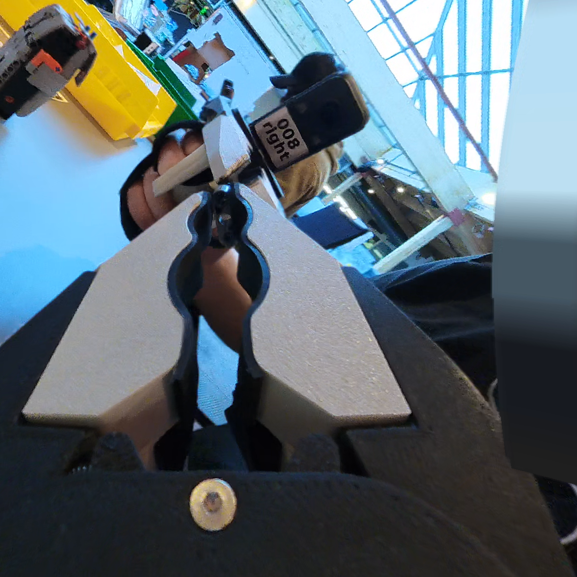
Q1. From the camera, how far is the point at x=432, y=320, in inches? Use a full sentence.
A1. The camera sees the point at x=432, y=320 at a depth of 15.2 inches.

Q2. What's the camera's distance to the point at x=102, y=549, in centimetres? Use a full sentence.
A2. The z-distance from the camera to the point at x=102, y=549 is 4.9 centimetres.

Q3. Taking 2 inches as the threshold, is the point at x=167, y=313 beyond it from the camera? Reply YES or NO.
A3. YES.

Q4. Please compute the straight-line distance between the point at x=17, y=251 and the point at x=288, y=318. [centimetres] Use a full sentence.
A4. The segment joining the point at x=17, y=251 and the point at x=288, y=318 has a length of 25.5 centimetres.

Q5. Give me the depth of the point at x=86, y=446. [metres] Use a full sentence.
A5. The estimated depth of the point at x=86, y=446 from the camera is 0.061 metres.

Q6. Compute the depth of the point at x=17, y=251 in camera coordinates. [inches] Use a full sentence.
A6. Seen from the camera, the point at x=17, y=251 lies at a depth of 9.9 inches.

